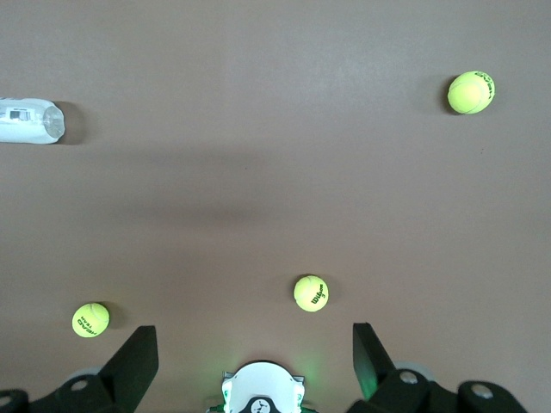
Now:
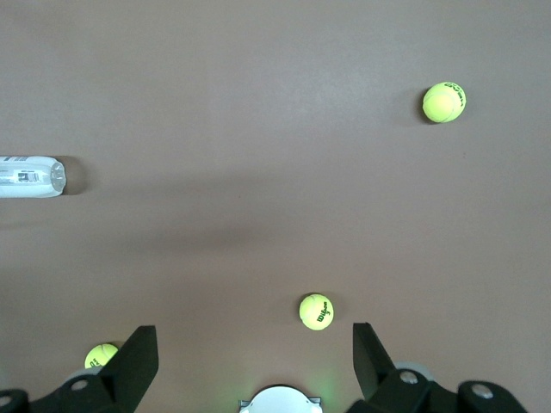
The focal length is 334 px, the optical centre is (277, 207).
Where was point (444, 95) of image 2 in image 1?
[473, 85]
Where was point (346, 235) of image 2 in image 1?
[350, 219]
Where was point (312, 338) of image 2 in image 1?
[303, 319]
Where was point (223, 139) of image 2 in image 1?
[235, 106]
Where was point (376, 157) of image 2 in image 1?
[392, 142]
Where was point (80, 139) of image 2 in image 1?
[84, 89]
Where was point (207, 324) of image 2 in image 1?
[199, 294]
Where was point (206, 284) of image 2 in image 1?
[202, 254]
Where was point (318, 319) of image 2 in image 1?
[312, 301]
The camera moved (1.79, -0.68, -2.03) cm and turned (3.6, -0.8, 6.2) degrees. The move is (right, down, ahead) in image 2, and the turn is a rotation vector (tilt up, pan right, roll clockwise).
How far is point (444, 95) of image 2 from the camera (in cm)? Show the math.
Match in image 1: (473, 85)
Lens distortion: small
Corrected for the turn = (473, 85) rotated by (-3.6, 0.8, -6.2) degrees = (462, 87)
Shift in x = 462 - 444 = 18 px
Pixels from centre = 462 - 277 = 185 px
Depth = (focal length · move right - pixels from centre · move ahead) / shift = (334 · 1.79 - 185 · (-2.03)) / 18 = (597.86 - (-375.55)) / 18 = 973.41 / 18 = 54.1 cm
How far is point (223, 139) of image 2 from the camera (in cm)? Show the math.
Match in image 1: (235, 106)
Lens distortion: small
Corrected for the turn = (235, 106) rotated by (-3.6, 0.8, -6.2) degrees = (231, 133)
Shift in x = 231 - 223 = 8 px, too small to triangulate
Depth by eye ≈ 61.8 cm
